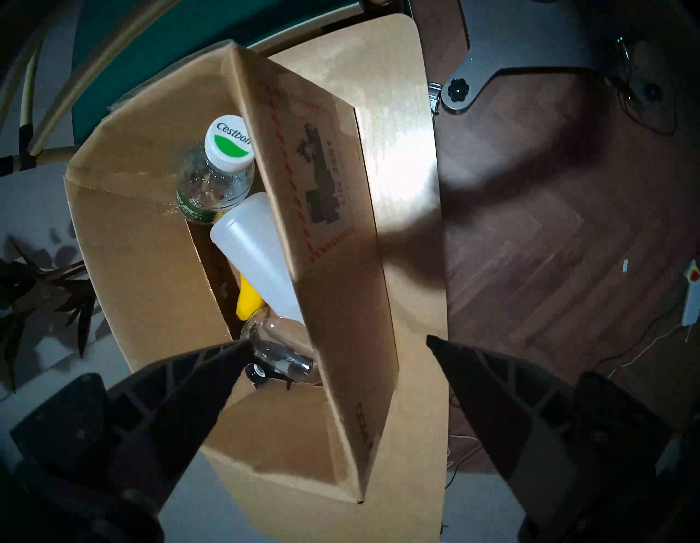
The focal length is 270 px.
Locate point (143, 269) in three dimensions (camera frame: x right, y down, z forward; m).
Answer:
(-0.248, -0.004, 0.293)

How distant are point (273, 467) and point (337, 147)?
12.18 inches

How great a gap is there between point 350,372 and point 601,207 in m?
1.12

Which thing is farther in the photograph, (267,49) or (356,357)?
(267,49)

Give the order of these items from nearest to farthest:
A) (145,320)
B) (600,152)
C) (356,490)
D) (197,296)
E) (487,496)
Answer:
(356,490) < (145,320) < (197,296) < (600,152) < (487,496)

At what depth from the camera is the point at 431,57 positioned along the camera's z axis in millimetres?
749

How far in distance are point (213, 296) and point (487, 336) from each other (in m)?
1.08

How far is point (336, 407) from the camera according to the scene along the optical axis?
16.7 cm

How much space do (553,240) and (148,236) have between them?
1149 mm

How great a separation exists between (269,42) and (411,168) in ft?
0.64

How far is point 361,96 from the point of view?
24.4 cm

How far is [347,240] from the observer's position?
21.1 cm

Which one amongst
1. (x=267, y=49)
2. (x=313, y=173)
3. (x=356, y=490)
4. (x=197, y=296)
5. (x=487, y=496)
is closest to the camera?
(x=313, y=173)

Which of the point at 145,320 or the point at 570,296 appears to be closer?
the point at 145,320

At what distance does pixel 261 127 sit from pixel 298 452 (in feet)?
0.98

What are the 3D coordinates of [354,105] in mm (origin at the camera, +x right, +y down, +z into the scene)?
(6, -165, 249)

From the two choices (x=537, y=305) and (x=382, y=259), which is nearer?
(x=382, y=259)

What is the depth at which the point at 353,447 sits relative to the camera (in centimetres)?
18.1

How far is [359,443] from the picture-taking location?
0.19 meters

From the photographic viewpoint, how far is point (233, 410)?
1.119 feet

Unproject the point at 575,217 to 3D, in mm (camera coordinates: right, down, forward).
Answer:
(805, -194, 830)

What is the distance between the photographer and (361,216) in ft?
0.81

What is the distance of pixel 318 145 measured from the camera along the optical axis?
0.573 feet
